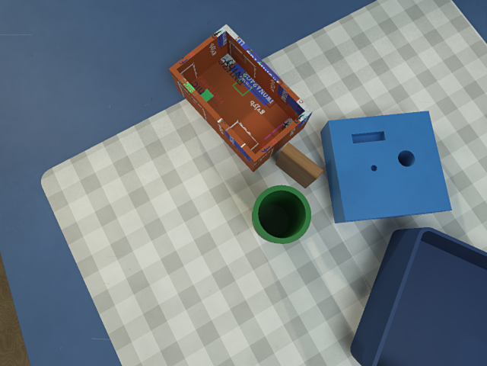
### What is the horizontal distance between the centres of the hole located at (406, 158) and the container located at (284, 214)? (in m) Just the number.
0.14

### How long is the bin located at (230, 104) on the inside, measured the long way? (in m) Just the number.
0.12

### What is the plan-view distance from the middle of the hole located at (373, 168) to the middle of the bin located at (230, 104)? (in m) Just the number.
0.15

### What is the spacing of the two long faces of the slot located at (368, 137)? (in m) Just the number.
0.01

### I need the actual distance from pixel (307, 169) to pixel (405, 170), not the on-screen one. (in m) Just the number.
0.10

